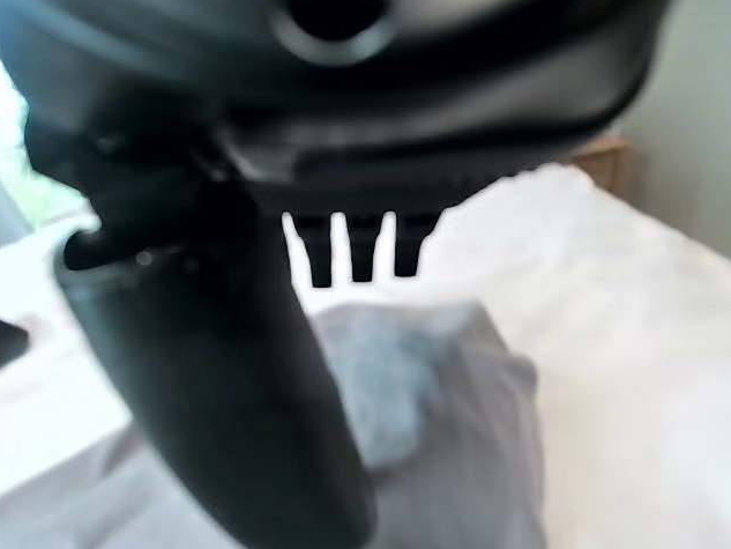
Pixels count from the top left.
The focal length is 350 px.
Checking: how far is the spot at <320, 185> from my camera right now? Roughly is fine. The camera is 6 cm from the spot at <320, 185>.
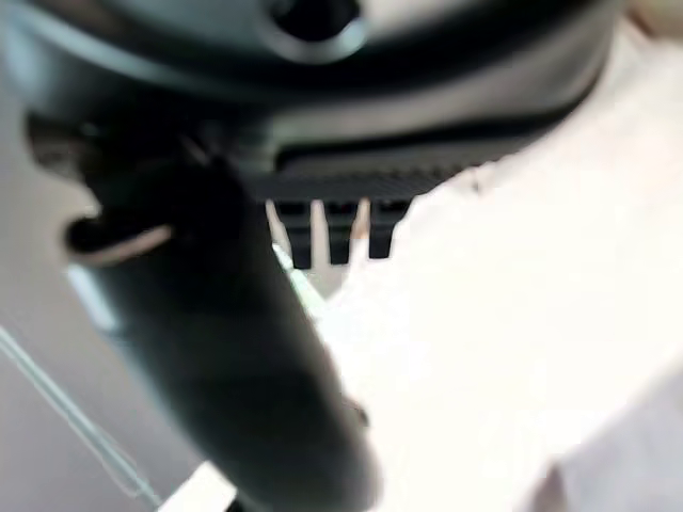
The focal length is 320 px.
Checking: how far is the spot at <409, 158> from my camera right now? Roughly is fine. The camera is 7 cm from the spot at <409, 158>.
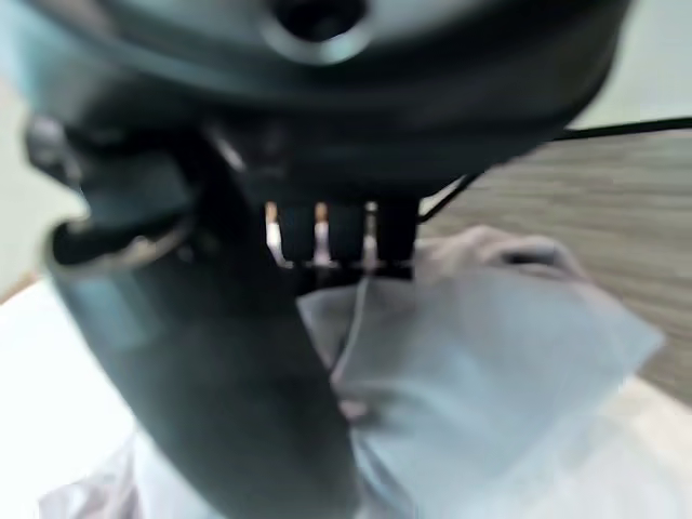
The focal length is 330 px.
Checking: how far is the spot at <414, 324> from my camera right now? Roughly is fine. The camera is 12 cm from the spot at <414, 324>.
